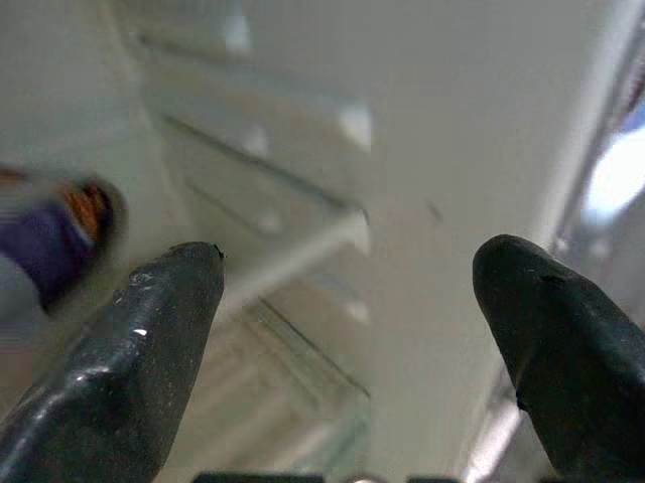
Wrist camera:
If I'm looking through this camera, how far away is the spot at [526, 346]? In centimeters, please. About 7.9 centimeters.
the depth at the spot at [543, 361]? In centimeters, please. About 7.3 centimeters.
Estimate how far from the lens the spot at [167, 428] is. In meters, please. About 0.071 meters.
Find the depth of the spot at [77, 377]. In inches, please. About 2.1 inches.
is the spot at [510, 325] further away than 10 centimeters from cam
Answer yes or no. No.
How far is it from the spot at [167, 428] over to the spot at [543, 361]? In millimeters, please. About 68 millimeters.
